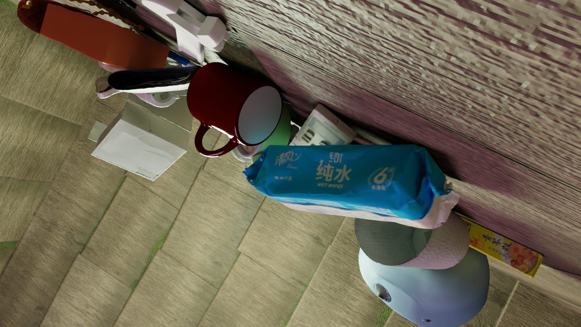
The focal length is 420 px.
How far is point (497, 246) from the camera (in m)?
0.684
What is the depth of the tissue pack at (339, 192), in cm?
44.2
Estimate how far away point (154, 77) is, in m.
0.538
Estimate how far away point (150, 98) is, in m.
0.627
